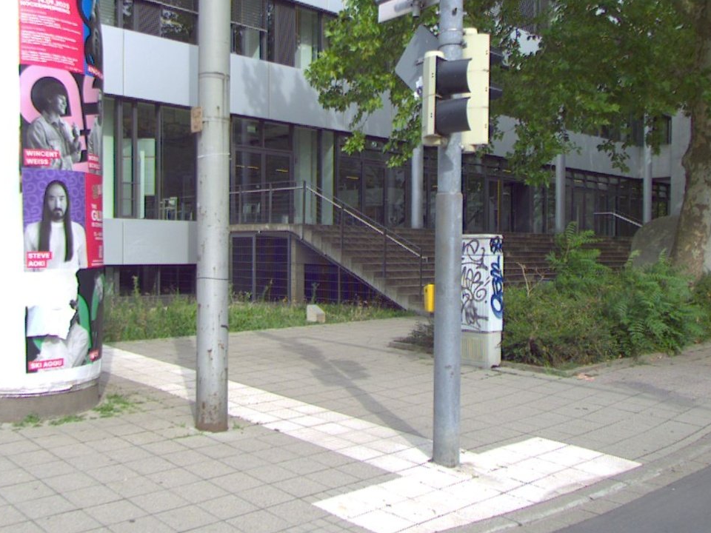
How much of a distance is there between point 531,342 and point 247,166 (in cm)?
2539

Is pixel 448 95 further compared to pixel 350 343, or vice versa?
pixel 350 343

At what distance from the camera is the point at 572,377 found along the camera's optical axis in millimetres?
8769

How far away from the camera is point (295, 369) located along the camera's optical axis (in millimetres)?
8529

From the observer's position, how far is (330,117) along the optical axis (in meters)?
24.1

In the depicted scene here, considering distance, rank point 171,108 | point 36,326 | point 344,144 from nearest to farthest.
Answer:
point 36,326 < point 344,144 < point 171,108

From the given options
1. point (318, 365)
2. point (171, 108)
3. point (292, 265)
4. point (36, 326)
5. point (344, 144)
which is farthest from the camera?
point (171, 108)

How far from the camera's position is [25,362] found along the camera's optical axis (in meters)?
5.86

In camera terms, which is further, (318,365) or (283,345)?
(283,345)

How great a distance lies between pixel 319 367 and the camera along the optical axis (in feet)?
29.1

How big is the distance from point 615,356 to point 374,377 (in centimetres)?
358

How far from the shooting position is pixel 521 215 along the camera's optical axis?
34198 millimetres

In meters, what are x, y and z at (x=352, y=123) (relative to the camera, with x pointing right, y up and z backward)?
(-0.08, 2.38, -12.80)

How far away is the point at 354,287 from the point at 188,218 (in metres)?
7.31

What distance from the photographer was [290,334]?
11476 millimetres

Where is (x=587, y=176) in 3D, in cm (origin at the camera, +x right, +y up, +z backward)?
(1116, 424, -3750)

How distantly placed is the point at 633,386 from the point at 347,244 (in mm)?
9844

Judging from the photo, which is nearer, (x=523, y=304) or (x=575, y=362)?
(x=575, y=362)

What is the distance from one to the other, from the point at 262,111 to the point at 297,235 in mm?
5365

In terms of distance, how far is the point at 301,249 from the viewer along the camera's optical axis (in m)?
18.5

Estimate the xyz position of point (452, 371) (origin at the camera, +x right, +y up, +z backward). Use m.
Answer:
(1.13, -1.21, -9.01)

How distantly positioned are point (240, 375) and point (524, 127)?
6.84m

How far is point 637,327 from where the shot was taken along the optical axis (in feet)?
33.6
